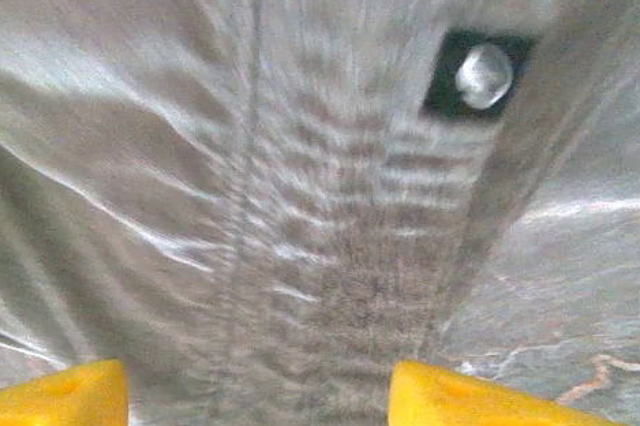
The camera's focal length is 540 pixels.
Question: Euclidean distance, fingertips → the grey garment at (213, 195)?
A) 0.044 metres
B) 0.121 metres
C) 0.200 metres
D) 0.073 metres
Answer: D

